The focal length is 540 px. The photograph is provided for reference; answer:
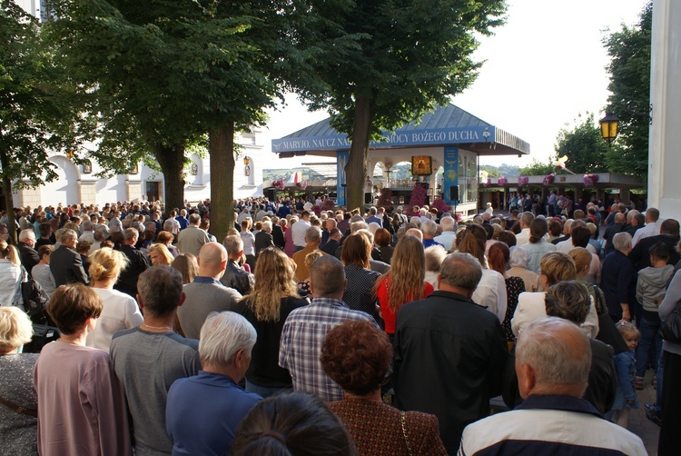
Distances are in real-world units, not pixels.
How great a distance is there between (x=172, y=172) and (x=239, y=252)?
15.0 m

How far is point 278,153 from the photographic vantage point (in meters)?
34.8

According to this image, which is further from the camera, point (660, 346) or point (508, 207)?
point (508, 207)

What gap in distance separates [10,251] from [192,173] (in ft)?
137

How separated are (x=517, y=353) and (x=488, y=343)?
0.90m

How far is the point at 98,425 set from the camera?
118 inches

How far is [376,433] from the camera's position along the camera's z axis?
214cm

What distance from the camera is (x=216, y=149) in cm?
1394

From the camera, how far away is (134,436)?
10.1ft

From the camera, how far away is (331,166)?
2436 inches

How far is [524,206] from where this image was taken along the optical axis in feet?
104

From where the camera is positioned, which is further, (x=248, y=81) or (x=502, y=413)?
(x=248, y=81)

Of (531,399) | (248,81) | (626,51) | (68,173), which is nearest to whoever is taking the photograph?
(531,399)

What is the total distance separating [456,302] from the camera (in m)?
3.18

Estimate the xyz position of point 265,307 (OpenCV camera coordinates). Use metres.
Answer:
(-0.52, 0.55, 3.76)

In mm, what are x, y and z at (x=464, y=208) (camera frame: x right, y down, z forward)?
(7805, -1229, 34000)

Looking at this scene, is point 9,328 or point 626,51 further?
point 626,51

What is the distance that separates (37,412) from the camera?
3.04 metres

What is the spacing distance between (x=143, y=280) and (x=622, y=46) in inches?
1210

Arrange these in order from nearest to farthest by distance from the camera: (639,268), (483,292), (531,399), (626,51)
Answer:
(531,399) < (483,292) < (639,268) < (626,51)

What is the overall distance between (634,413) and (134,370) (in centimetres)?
498

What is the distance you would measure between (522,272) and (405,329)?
2.52 m

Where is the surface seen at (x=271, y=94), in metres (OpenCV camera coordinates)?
(-1.72, -3.35, 13.51)
